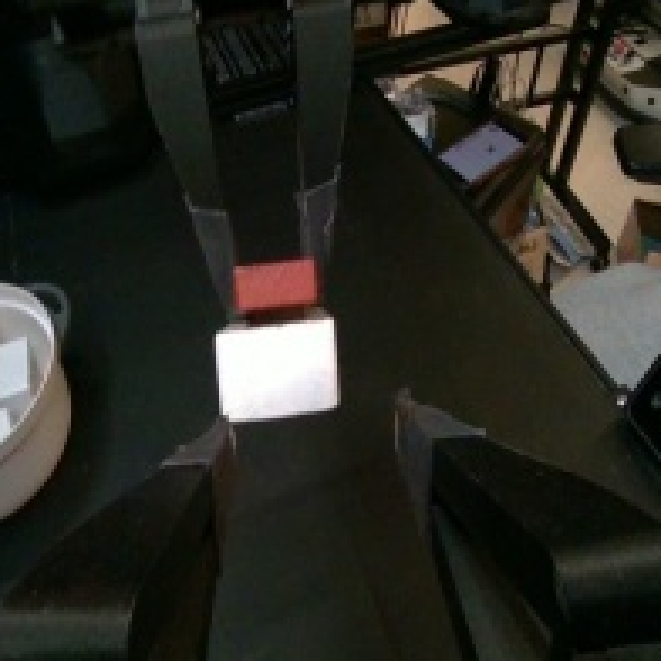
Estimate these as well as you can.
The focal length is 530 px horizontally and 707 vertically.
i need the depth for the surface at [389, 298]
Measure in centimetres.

43.2 cm

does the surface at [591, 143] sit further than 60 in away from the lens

yes

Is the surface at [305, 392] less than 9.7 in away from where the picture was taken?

yes

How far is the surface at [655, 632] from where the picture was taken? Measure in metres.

0.073 m

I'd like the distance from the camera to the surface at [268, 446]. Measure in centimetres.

35.2 cm

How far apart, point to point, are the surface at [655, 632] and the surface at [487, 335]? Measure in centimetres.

35.1 cm

